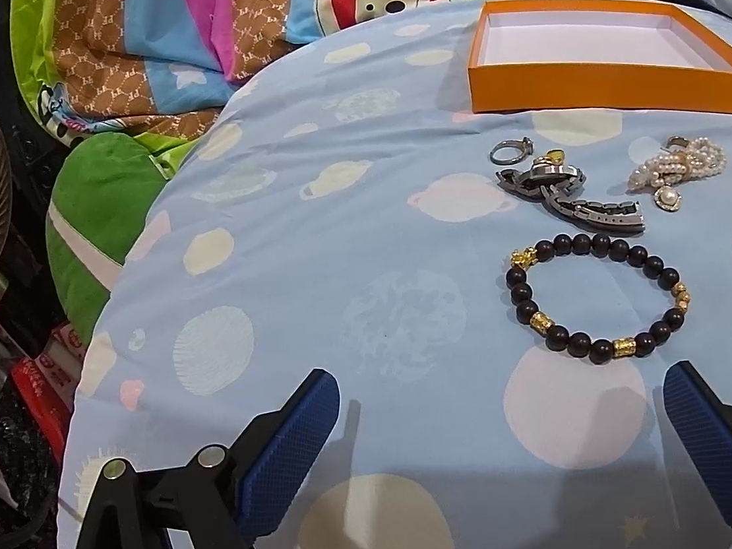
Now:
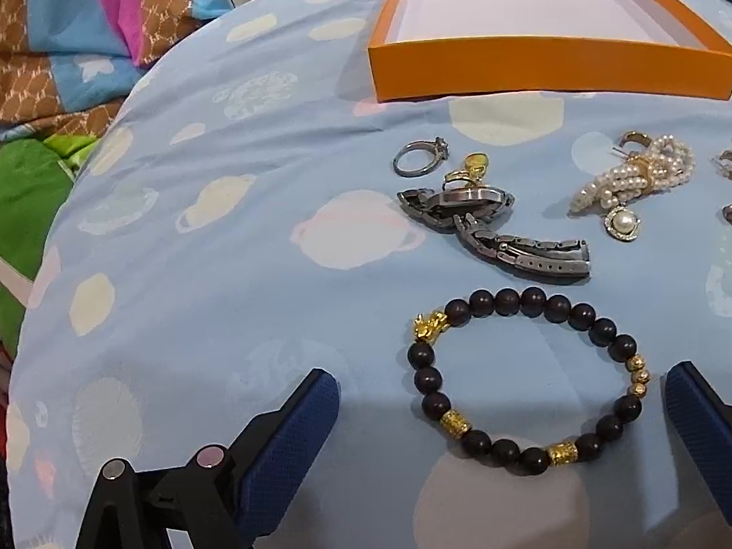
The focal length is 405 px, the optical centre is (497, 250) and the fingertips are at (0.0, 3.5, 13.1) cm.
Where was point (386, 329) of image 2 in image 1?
[487, 263]
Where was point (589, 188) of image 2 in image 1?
[642, 169]
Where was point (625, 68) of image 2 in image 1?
[672, 90]
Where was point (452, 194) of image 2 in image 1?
[540, 169]
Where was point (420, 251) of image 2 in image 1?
[514, 212]
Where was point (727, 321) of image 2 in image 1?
out of view
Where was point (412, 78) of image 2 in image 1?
[502, 94]
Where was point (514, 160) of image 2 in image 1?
[584, 155]
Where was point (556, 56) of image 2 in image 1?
[616, 80]
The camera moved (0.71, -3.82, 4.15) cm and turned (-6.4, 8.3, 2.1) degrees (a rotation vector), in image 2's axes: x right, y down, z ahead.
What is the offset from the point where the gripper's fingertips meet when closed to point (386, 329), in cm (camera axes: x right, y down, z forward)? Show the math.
Same point in image 1: (487, 263)
Lens distortion: small
With the camera's turn undone = (487, 263) rotated by (6.4, -8.3, -2.1) degrees = (427, 219)
Shift in y = 219 - 329 = -110 px
Pixels from centre = 219 - 250 = -31 px
Depth = (focal length × move down - pixels from centre × move ahead) / shift = (405 × (-3.82) - (-31) × 4.15) / (-110) = (-1547.1 - (-128.65)) / (-110) = -1418.45 / (-110) = 12.9 cm
Right of the camera ≈ -3.7 cm
Down from the camera ≈ 2.6 cm
Offset = (right, down, depth) - fingertips = (-3.7, 2.6, 12.9) - (0.0, 3.5, 13.1) = (-3.7, -0.9, -0.2) cm
Is that point where the fingertips would close? maybe
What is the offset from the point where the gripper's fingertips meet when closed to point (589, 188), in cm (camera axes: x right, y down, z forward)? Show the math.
Same point in image 1: (642, 169)
Lens distortion: too large to triangulate
Depth by eye ≈ 14.2 cm
Right of the camera = (x - centre x) × depth / focal length = (589 - 497) × 14.2 / 405 = 3.2 cm
Down from the camera = (y - centre y) × depth / focal length = (188 - 250) × 14.2 / 405 = -2.2 cm
Offset = (right, down, depth) - fingertips = (3.2, -2.2, 14.2) - (0.0, 3.5, 13.1) = (3.2, -5.7, 1.1) cm
Is that point where the fingertips would close? no
